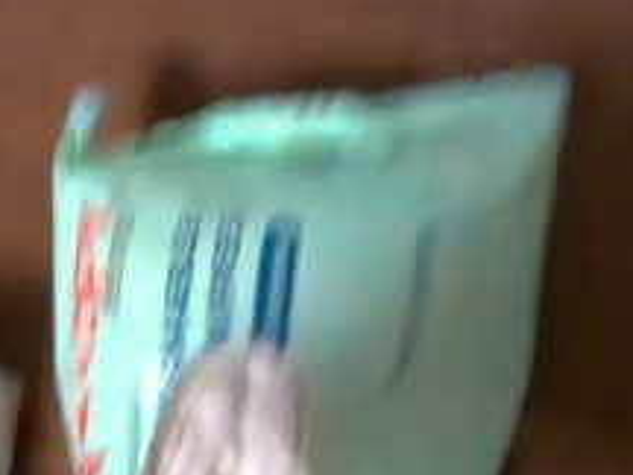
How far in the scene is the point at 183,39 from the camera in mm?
167

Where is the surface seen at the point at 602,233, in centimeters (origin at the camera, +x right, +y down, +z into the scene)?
(4.2, -0.1, 14.0)

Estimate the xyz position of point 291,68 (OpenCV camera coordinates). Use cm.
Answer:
(-0.4, -2.8, 16.0)

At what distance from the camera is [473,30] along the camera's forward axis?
0.151 m

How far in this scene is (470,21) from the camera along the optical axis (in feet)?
0.498

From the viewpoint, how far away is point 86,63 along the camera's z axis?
173 millimetres

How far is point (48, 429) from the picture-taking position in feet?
0.535

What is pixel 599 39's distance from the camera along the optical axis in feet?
0.476

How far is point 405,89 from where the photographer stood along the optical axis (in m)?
0.153

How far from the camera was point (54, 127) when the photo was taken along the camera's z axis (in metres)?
0.173

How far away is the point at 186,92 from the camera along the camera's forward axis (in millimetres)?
166

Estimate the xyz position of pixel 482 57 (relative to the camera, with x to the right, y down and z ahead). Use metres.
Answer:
(0.026, -0.028, 0.150)
